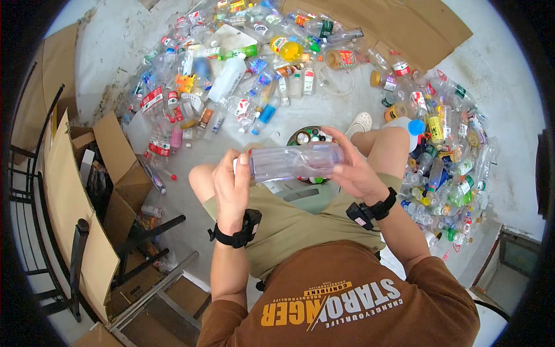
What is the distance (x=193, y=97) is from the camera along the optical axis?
0.808 meters

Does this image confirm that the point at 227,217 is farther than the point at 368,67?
No

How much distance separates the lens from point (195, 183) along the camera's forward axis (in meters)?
0.450

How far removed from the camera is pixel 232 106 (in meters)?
0.817

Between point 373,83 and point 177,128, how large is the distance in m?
1.102

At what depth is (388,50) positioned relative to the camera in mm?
678

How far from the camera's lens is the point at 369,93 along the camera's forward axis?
836 mm

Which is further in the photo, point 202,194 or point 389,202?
point 202,194

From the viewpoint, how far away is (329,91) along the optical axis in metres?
0.842

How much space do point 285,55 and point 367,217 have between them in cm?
82.0

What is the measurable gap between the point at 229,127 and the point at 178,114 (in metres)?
0.292

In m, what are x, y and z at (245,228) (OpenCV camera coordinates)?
(-0.063, 0.103, 0.321)

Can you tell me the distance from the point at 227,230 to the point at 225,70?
2.653 feet

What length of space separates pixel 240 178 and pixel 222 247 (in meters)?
0.141

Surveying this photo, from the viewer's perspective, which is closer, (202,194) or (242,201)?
(242,201)

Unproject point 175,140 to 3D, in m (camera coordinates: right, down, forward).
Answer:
(-0.578, -0.183, 0.859)

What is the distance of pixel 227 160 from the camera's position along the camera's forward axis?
27.6cm

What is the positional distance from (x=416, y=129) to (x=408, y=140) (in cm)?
23.3

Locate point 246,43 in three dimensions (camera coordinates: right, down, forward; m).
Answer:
(-0.183, -0.731, 0.794)

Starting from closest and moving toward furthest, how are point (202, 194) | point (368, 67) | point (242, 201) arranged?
point (242, 201), point (202, 194), point (368, 67)

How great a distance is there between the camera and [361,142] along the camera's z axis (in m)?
0.592

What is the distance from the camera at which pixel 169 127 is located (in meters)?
0.837

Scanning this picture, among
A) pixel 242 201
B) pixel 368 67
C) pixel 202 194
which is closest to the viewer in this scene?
pixel 242 201
